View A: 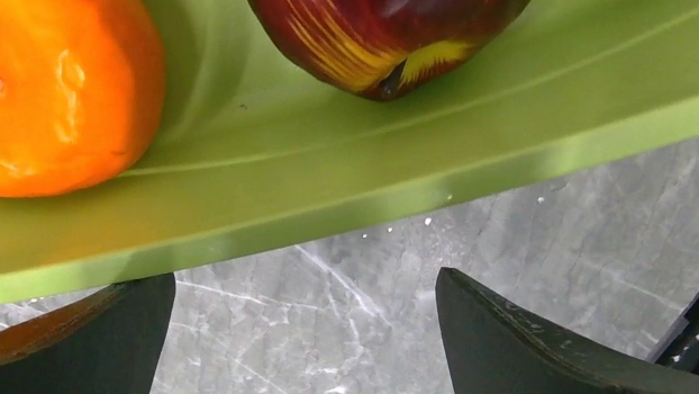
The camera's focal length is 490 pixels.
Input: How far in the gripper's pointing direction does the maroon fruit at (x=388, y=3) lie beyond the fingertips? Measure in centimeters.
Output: roughly 3 centimeters
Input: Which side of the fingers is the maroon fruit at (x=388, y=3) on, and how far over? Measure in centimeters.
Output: right: 2 centimeters
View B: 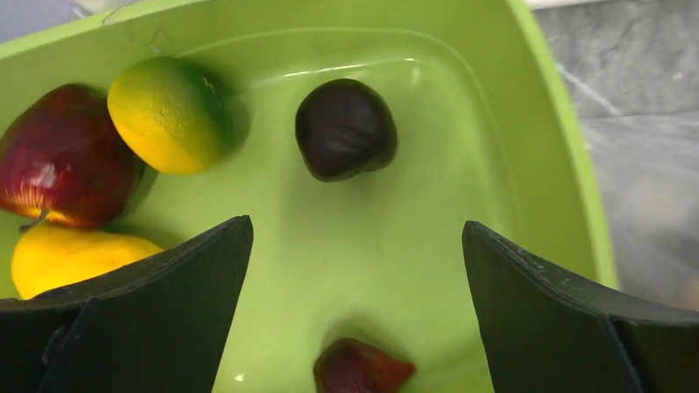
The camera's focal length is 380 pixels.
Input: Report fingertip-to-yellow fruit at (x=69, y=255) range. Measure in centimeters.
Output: roughly 20 centimeters
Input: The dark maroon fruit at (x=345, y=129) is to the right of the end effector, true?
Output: no
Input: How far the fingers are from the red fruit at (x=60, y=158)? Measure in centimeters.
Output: roughly 19 centimeters
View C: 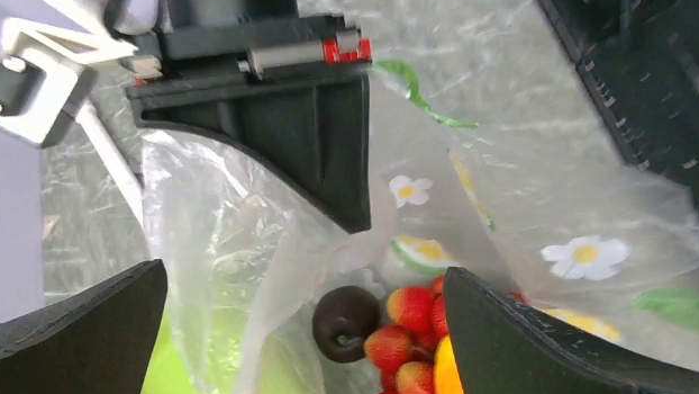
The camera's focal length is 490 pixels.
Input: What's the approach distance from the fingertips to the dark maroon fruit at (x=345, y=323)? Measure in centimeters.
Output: roughly 11 centimeters
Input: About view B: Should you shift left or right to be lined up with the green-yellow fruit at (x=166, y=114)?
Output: left
